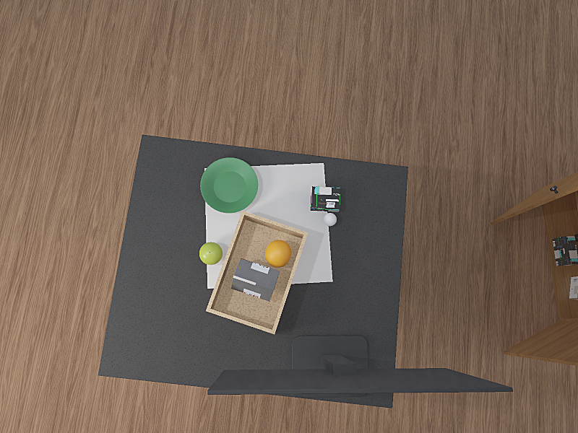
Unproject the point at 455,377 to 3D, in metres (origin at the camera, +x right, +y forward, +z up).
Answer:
(0.371, 1.091, -0.360)

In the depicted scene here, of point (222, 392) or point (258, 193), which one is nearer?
point (222, 392)

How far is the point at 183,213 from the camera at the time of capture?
147.8cm

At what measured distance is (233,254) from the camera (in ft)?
4.776

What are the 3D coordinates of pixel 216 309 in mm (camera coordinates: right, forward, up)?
(-211, 1421, -272)

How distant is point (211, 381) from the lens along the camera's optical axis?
1.385 metres

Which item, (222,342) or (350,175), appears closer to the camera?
(222,342)

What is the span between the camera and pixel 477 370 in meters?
2.259

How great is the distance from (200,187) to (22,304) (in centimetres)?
130.9

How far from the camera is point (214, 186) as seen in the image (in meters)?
1.493

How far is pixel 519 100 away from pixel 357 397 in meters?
1.888

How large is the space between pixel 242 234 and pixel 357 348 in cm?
47.4

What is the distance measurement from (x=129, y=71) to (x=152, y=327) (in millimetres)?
1563

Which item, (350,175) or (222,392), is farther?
(350,175)

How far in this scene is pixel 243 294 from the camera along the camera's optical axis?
1.434m

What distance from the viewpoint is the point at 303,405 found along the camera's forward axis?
2.196 metres

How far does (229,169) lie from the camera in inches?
59.22

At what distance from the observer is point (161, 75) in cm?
248.4

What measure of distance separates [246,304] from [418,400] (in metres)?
1.213

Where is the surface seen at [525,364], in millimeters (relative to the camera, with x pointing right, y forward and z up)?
(1100, 2274, -687)

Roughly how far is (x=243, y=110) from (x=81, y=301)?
47.01 inches

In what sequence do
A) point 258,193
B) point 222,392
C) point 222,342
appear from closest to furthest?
point 222,392 < point 222,342 < point 258,193

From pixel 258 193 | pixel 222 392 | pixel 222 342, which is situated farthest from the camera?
pixel 258 193
